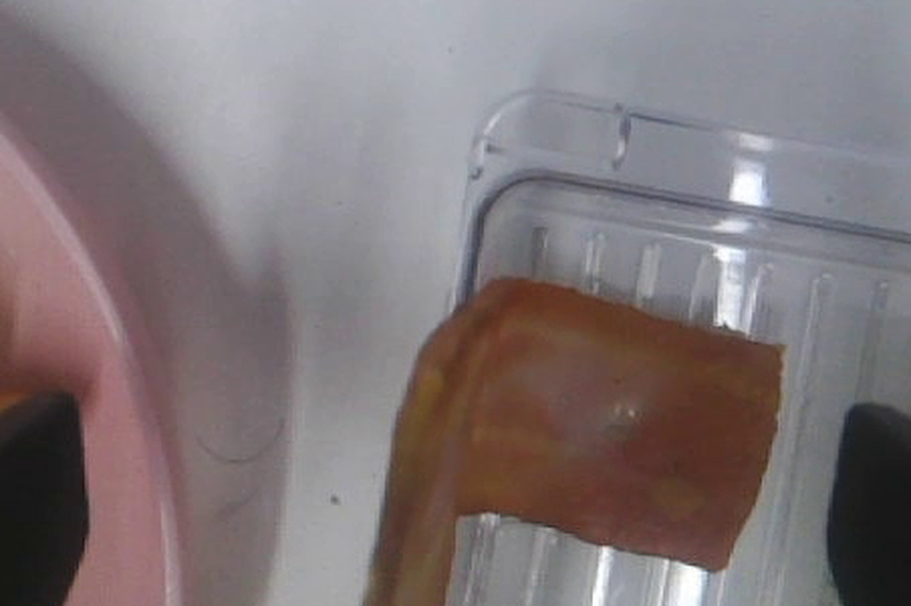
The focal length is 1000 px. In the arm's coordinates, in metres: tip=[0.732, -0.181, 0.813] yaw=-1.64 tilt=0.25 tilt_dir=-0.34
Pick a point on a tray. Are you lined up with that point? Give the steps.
Tray: pixel (885, 266)
Going straight down, the gripper lands at: (470, 472)
Error right in the picture ≈ 0.082 m
Error up in the picture ≈ 0.013 m
Picture right, in the arm's axes = (cos(yaw), sin(yaw)) = (cos(-1.64), sin(-1.64)) = (-0.069, -0.998)
Picture up, in the arm's axes = (-sin(yaw), cos(yaw)) = (0.998, -0.069)
Move = error right × picture right + error up × picture up = 0.082 × (-0.069, -0.998) + 0.013 × (0.998, -0.069) = (0.007, -0.083) m
New position = tip + move = (0.732, -0.181) + (0.007, -0.083) = (0.739, -0.264) m
Distance to move = √(0.007² + (-0.083)²) = 0.083 m
Lined up (within 0.02 m)? 0.083 ≥ 0.02, so no
